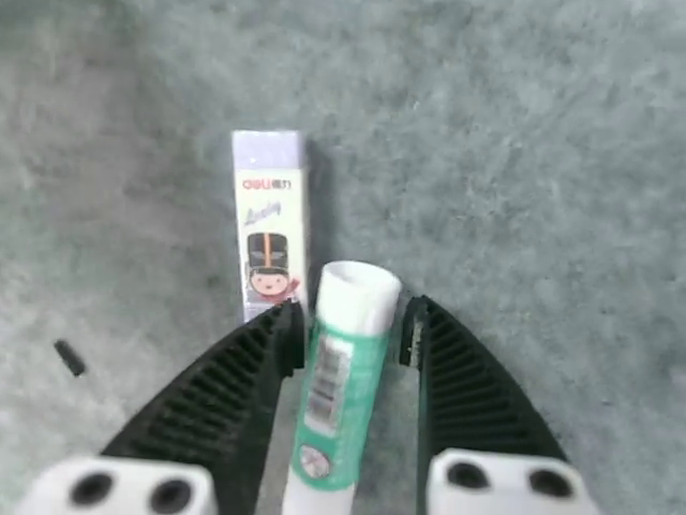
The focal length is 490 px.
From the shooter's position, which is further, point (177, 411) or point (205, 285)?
point (205, 285)

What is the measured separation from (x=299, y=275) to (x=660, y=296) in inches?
3.43

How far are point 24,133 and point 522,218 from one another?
0.13 meters

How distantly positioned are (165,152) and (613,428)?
0.14 metres

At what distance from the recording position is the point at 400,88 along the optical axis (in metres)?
0.11

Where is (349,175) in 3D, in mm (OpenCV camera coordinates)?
(3, -19, 122)

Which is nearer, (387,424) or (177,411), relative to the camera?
(177,411)

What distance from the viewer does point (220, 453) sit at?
8.3 cm

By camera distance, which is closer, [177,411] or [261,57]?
[177,411]

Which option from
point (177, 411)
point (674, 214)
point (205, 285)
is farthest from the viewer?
point (205, 285)

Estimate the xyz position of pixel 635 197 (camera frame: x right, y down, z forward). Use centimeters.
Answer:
(6.9, -1.3, 11.3)

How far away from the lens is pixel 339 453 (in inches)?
4.98

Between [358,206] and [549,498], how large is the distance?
7.5 centimetres

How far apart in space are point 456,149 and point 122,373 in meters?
0.11

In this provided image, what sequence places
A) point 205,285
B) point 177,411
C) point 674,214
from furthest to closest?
point 205,285, point 674,214, point 177,411

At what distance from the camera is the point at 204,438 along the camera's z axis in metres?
0.09

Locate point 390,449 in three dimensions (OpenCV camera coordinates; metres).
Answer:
(0.015, 0.056, 0.138)

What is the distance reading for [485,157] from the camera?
11.5cm

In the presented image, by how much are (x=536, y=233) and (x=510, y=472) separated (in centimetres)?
6.1

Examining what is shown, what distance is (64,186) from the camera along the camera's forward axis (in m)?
0.13

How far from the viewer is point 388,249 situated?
12.6cm

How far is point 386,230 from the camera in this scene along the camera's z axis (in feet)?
0.41

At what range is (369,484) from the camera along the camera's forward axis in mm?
143
